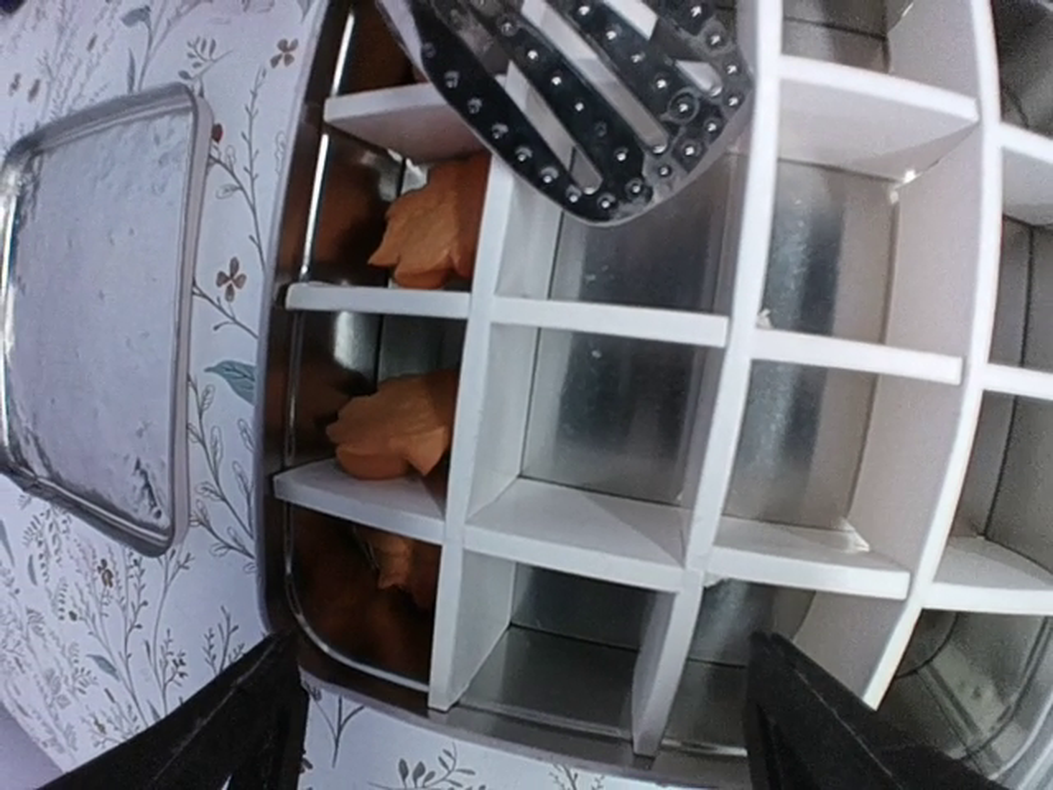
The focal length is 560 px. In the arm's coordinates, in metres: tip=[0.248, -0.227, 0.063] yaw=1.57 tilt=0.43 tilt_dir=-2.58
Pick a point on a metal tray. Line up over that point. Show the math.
Metal tray: at (104, 185)
Going straight down, the gripper lands at: (572, 562)
Error right in the image ≈ -0.199 m
Error up in the image ≈ 0.133 m
Image right, in the arm's axes = (cos(yaw), sin(yaw)) = (cos(1.57), sin(1.57)) = (0.001, 1.000)
Image up, in the arm's axes = (-sin(yaw), cos(yaw)) = (-1.000, 0.001)
Move = error right · image right + error up · image up = -0.199 · (0.001, 1.000) + 0.133 · (-1.000, 0.001) = (-0.133, -0.199) m
Target = tip + move = (0.248, -0.227) + (-0.133, -0.199) = (0.115, -0.426) m
Length of the move = √((-0.133)² + (-0.199)²) = 0.239 m
Lined up before moving (within 0.02 m)? 0.239 ≥ 0.02, so no
